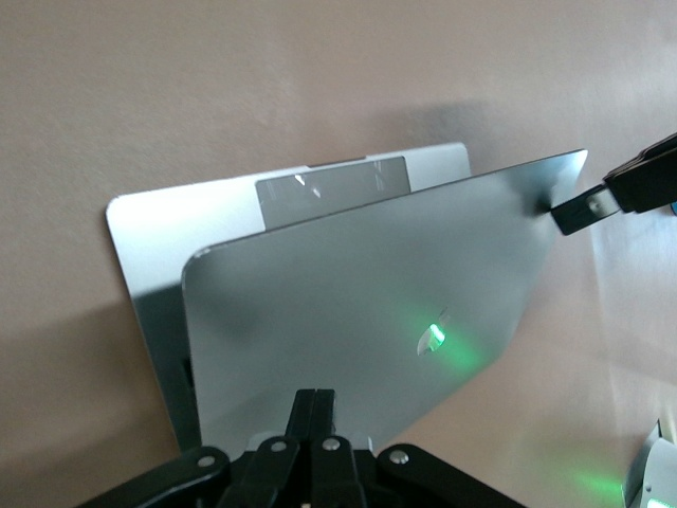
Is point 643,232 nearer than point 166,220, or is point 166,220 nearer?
point 166,220

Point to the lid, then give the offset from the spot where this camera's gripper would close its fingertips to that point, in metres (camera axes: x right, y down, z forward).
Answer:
(348, 316), offset (0.014, -0.032, 0.052)

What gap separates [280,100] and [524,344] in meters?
0.36

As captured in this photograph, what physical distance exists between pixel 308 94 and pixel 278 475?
0.25m

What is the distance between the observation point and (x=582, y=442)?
53.7 centimetres

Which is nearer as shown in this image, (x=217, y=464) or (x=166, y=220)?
(x=217, y=464)

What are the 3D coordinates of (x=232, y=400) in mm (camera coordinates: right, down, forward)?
(-49, 63, 181)

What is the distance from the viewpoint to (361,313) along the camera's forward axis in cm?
22.2

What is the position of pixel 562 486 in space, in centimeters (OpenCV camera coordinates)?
(27.3, 28.2, 50.3)

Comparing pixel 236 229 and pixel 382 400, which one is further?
pixel 382 400

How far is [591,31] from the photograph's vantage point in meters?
0.57

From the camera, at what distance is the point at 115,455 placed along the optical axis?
0.21 m

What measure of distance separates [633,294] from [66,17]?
77.7cm

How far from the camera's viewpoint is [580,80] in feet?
1.78

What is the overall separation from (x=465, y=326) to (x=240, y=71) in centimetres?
25.1

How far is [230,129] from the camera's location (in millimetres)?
250

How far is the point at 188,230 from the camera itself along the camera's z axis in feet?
0.76

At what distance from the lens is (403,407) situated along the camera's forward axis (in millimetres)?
313
